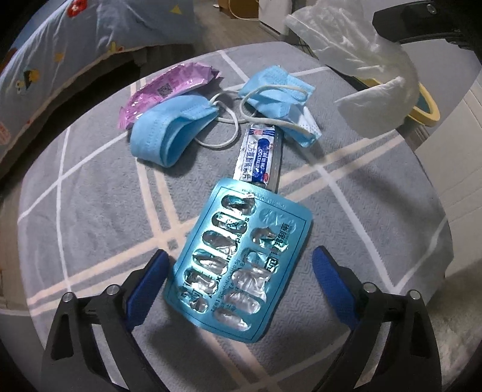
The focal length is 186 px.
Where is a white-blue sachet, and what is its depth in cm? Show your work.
Pixel: (258, 154)
Endpoints: (240, 150), (281, 161)
Apparent size = √((281 - 240)² + (161 - 150)²) = 42 px
True size ≈ 3.2 cm
Depth = focal length · true size / apparent size = 186 · 3.2 / 42 = 14.2 cm
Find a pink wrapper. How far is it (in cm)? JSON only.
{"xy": [169, 88], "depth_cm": 15.1}
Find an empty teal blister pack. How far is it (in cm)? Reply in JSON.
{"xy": [237, 266], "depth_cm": 10.6}
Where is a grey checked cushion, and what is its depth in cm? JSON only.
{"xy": [90, 192], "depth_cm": 13.4}
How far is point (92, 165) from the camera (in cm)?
14.4
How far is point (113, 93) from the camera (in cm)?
53.4
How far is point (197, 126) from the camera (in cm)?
14.3
